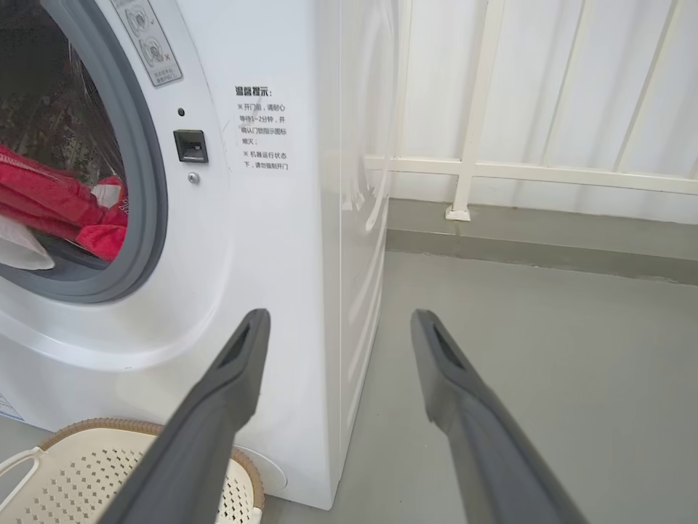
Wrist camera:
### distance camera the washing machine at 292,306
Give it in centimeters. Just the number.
27.4

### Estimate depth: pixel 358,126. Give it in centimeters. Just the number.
31.7

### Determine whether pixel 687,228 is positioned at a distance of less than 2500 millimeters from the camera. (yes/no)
Yes

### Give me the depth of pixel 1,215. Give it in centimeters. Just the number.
31.1

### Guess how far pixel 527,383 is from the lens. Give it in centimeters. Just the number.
67.3

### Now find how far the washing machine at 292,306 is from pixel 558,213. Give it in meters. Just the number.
1.209

